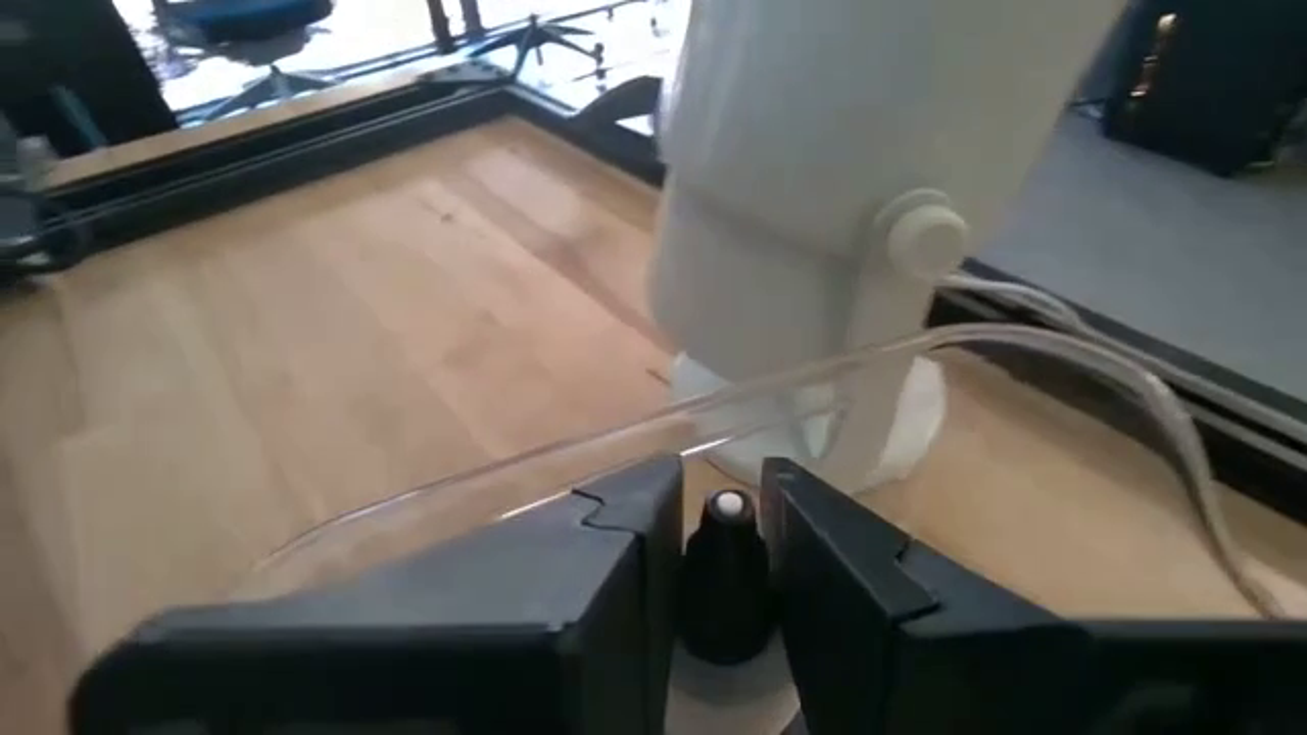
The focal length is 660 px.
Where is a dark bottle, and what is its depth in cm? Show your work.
Location: (728, 593)
Endpoints: (725, 491), (725, 664)
Size in pixels = 664 - 491 = 173 px
Physical size: about 2.3 cm
Depth = focal length * physical size / size in pixels = 660 * 2.3 / 173 = 8.8 cm
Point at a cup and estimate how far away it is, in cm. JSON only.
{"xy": [858, 184], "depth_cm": 15.6}
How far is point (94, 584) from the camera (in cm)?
22.5
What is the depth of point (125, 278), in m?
0.37
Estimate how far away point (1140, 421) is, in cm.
25.2
